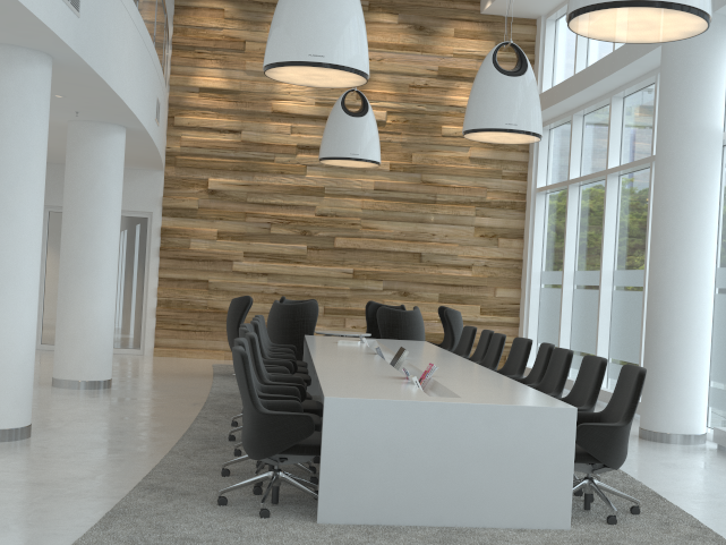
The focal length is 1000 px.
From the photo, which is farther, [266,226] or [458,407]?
[266,226]

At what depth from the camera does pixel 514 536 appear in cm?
566

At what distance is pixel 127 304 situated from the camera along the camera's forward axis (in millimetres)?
17092

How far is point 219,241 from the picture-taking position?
17012 mm

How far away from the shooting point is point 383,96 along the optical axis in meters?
17.1

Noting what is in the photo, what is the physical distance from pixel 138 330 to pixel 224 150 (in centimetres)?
335

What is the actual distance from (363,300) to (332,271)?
28.4 inches

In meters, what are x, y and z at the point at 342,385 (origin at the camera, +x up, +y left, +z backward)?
(-0.73, 0.13, -6.47)

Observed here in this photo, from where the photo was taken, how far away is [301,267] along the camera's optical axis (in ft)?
55.9

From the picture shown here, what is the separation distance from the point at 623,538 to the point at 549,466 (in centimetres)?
59

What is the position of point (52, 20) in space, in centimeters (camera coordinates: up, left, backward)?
(182, 224, -743)

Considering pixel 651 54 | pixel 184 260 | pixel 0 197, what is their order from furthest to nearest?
pixel 184 260
pixel 651 54
pixel 0 197

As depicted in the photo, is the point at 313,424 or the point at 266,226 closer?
the point at 313,424

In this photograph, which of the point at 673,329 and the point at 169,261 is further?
the point at 169,261

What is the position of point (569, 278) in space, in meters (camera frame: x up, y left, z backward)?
(-0.09, -3.19, -15.38)

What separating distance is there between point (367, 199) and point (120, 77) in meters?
7.51

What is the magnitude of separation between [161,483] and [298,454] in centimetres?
123

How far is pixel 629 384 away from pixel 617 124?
26.7 ft

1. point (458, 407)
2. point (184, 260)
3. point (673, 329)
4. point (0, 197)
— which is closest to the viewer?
point (458, 407)

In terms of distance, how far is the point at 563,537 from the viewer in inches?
224

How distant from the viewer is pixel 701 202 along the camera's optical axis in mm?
9777

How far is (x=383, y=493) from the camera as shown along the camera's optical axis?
580 cm

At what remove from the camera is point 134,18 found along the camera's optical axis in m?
10.7
